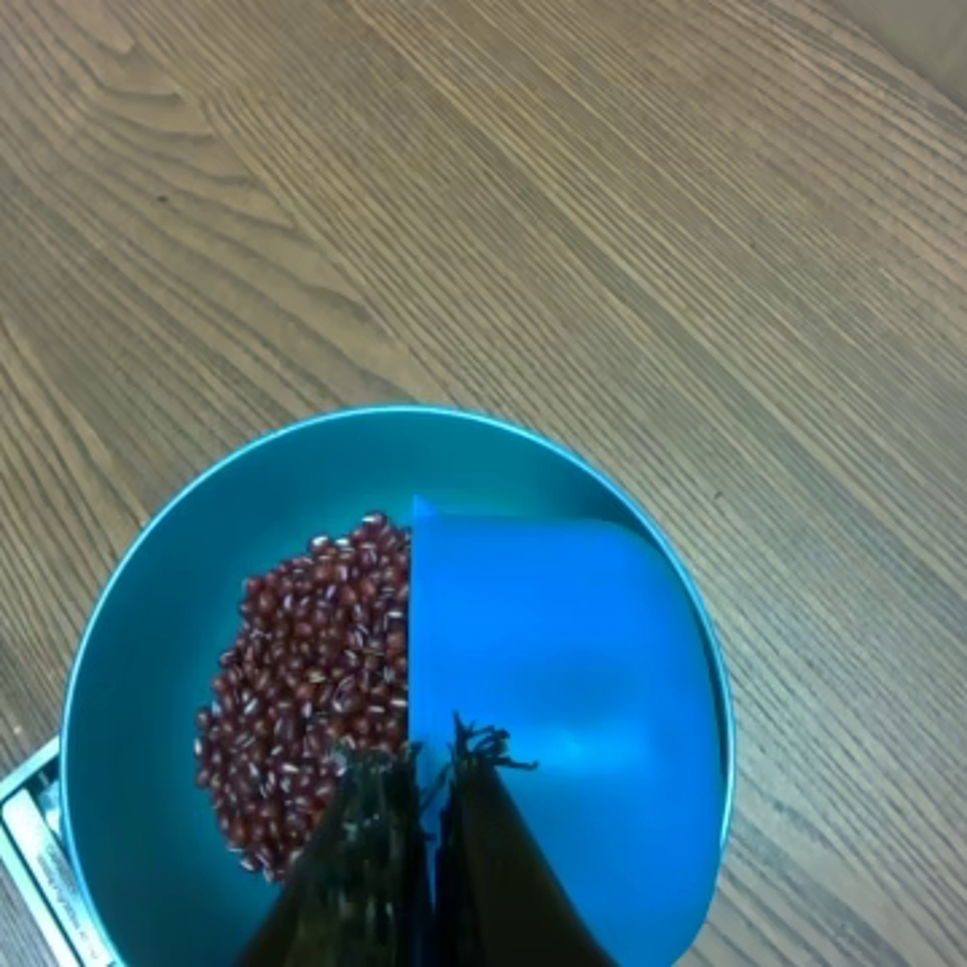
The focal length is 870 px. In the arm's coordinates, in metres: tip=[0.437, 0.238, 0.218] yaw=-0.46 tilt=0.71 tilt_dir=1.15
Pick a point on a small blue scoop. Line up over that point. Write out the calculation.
Small blue scoop: pixel (554, 632)
Where the gripper would land: (469, 756)
Gap right in the picture ≈ 0.020 m
Gap up in the picture ≈ 0.029 m
Picture right, in the arm's axes = (cos(yaw), sin(yaw)) = (cos(-0.46), sin(-0.46)) = (0.896, -0.444)
Picture up, in the arm's axes = (-sin(yaw), cos(yaw)) = (0.444, 0.896)
Move = gap right × picture right + gap up × picture up = 0.020 × (0.896, -0.444) + 0.029 × (0.444, 0.896) = (0.031, 0.017) m
Target = tip + move = (0.437, 0.238) + (0.031, 0.017) = (0.468, 0.255) m
Distance to move = √(0.031² + 0.017²) = 0.035 m
Already lined up (within 0.02 m)? 0.035 ≥ 0.02, so no
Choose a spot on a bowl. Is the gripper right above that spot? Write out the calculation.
Bowl: pixel (353, 460)
Where the gripper would land: (469, 756)
Gap right in the picture ≈ -0.033 m
Gap up in the picture ≈ 0.084 m
Picture right, in the arm's axes = (cos(yaw), sin(yaw)) = (cos(-0.46), sin(-0.46)) = (0.896, -0.444)
Picture up, in the arm's axes = (-sin(yaw), cos(yaw)) = (0.444, 0.896)
Move = gap right × picture right + gap up × picture up = -0.033 × (0.896, -0.444) + 0.084 × (0.444, 0.896) = (0.008, 0.090) m
Target = tip + move = (0.437, 0.238) + (0.008, 0.090) = (0.445, 0.328) m
Distance to move = √(0.008² + 0.090²) = 0.090 m
Lined up (within 0.02 m)? 0.090 ≥ 0.02, so no
